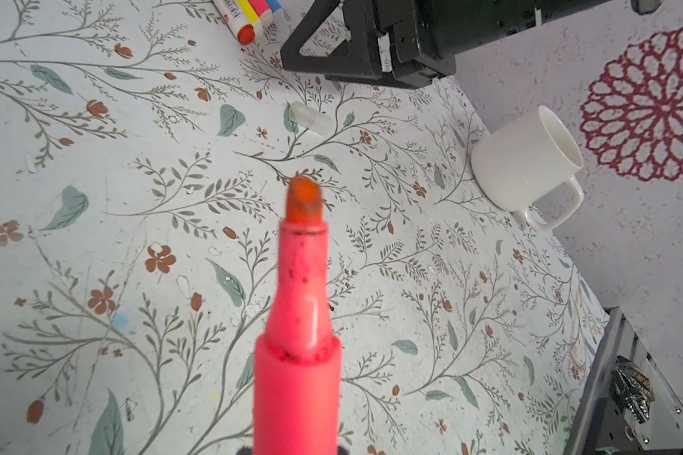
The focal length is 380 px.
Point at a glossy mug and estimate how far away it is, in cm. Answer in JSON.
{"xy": [526, 157], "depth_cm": 42.8}
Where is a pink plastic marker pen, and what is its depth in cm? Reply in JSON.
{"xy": [298, 349], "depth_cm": 6.1}
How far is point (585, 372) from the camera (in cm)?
42.9
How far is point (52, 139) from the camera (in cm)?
20.4
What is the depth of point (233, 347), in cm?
21.2
